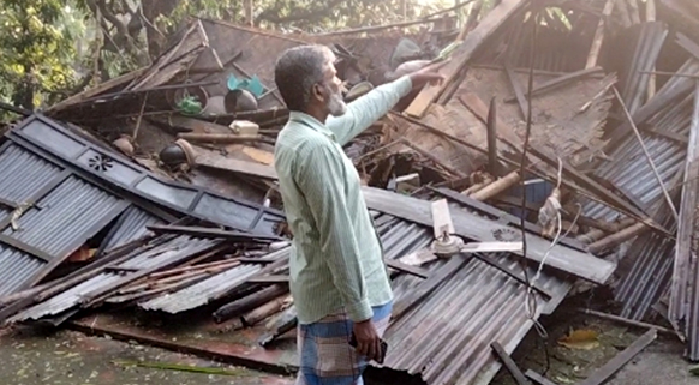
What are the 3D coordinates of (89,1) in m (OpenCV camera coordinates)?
(-4.77, -3.50, 12.57)

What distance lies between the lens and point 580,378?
4292mm

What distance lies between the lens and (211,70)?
9.54 metres

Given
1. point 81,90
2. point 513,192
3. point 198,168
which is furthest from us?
point 81,90

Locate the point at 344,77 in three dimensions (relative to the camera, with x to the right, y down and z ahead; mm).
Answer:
(-78, -1678, 9935)

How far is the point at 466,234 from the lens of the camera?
501 centimetres

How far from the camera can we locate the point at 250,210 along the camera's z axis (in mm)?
6807

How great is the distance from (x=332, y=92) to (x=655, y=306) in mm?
3596

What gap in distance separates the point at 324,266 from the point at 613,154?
519 cm

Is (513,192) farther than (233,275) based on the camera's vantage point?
Yes

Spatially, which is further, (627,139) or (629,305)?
(627,139)

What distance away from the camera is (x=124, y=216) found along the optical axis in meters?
6.82

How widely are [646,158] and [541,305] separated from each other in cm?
293

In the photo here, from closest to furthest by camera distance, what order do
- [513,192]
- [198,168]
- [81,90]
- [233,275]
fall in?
[233,275], [513,192], [198,168], [81,90]

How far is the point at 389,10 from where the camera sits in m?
16.3

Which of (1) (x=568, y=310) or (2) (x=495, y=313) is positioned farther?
(1) (x=568, y=310)

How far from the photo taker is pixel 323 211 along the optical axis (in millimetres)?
2494

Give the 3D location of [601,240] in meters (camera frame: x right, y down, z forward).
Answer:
(2.06, 0.39, 5.55)

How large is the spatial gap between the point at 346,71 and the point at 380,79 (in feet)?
3.10

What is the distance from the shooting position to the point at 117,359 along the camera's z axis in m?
4.26

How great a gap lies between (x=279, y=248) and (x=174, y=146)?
2.71 m

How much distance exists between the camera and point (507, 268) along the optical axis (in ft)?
15.2

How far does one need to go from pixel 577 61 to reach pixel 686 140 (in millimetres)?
2032
